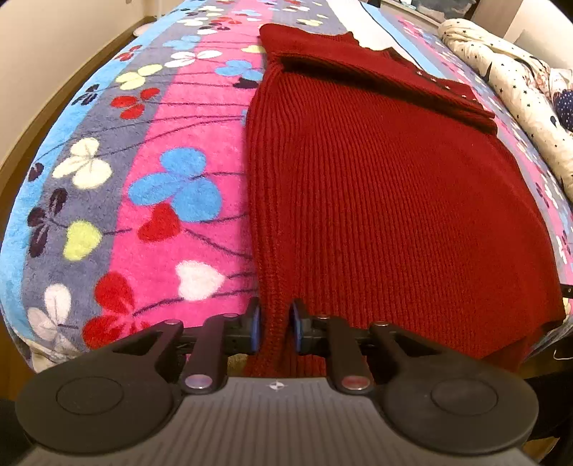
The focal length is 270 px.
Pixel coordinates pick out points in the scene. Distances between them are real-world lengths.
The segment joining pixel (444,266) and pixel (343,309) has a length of 10.2 cm.
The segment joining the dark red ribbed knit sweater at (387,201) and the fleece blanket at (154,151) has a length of 21.0 cm.
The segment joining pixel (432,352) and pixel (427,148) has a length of 28.6 cm.
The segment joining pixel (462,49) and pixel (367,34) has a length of 84.2 cm.
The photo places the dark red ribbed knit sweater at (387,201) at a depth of 21.7 cm.
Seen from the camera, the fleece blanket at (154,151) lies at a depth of 21.1 cm.
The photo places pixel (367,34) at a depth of 57.3 cm.
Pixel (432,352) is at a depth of 7.1 cm.
